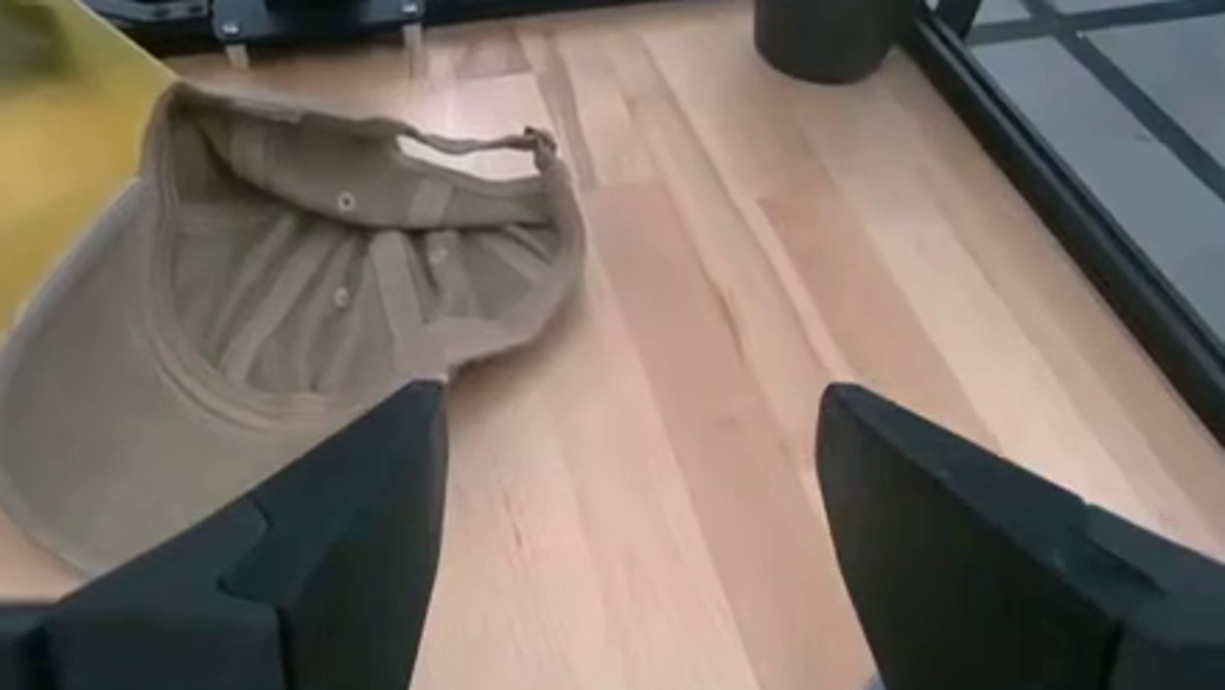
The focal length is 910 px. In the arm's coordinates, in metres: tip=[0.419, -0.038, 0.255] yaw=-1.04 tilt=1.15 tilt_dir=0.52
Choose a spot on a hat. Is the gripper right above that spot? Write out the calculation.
Hat: pixel (304, 270)
Going straight down, the gripper lands: below the image
Offset right in the image: about -0.124 m
Offset up in the image: about 0.253 m
Image right, in the arm's axes = (cos(yaw), sin(yaw)) = (cos(-1.04), sin(-1.04)) = (0.506, -0.862)
Image up, in the arm's axes = (-sin(yaw), cos(yaw)) = (0.862, 0.506)
Move = offset right * image right + offset up * image up = -0.124 * (0.506, -0.862) + 0.253 * (0.862, 0.506) = (0.155, 0.235) m
New position = tip + move = (0.419, -0.038) + (0.155, 0.235) = (0.574, 0.197) m
Distance to move = sqrt(0.155^2 + 0.235^2) = 0.282 m
Lined up (within 0.02 m)? 0.282 >= 0.02, so no
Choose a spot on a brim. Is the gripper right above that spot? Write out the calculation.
Brim: pixel (116, 458)
Going straight down, the gripper lands: below the image
Offset right in the image: about -0.179 m
Offset up in the image: about 0.143 m
Image right, in the arm's axes = (cos(yaw), sin(yaw)) = (cos(-1.04), sin(-1.04)) = (0.506, -0.862)
Image up, in the arm's axes = (-sin(yaw), cos(yaw)) = (0.862, 0.506)
Move = offset right * image right + offset up * image up = -0.179 * (0.506, -0.862) + 0.143 * (0.862, 0.506) = (0.033, 0.227) m
New position = tip + move = (0.419, -0.038) + (0.033, 0.227) = (0.452, 0.189) m
Distance to move = sqrt(0.033^2 + 0.227^2) = 0.229 m
Lined up (within 0.02 m)? 0.229 >= 0.02, so no
